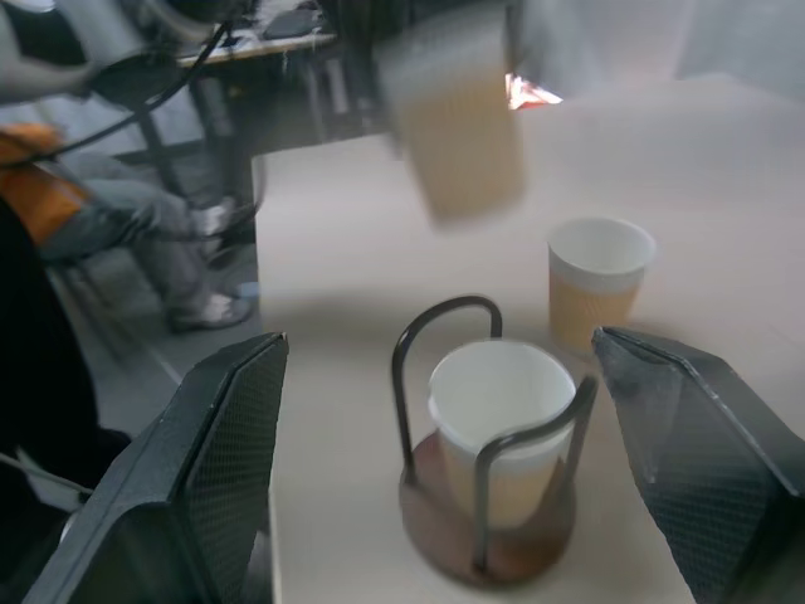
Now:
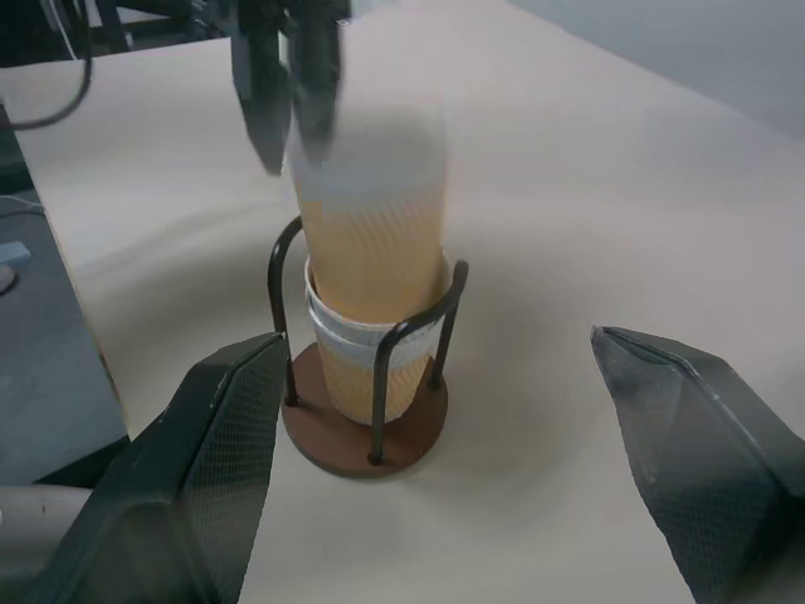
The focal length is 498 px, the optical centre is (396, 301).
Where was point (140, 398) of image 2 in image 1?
[285, 445]
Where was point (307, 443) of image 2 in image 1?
[416, 529]
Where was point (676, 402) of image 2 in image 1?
on the gripper
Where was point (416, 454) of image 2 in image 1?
[525, 575]
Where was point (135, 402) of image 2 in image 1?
[281, 447]
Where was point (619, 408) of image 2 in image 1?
on the gripper
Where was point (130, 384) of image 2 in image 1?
[281, 430]
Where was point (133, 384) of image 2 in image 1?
[284, 431]
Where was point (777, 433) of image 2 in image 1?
on the gripper
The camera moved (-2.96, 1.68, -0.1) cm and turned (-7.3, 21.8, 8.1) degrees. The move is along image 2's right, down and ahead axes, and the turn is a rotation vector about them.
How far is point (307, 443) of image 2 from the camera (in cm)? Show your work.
In image 1: (416, 529)
Lens distortion: small
Corrected for the turn = (416, 529) rotated by (7.3, -21.8, -8.1) degrees = (253, 473)
Parallax in x = 253 - 307 = -54 px
Pixels from centre = 253 - 396 = -143 px
Depth = (focal length * move right - pixels from centre * move ahead) / parallax = (498 * (-2.96) - (-143) * (-0.1)) / (-54) = (-1474.08 - 14.3) / (-54) = -1488.38 / (-54) = 27.6 cm
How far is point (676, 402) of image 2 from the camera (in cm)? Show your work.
In image 1: it moves with the camera, so can't triangulate
Depth by eye ≈ 7.4 cm
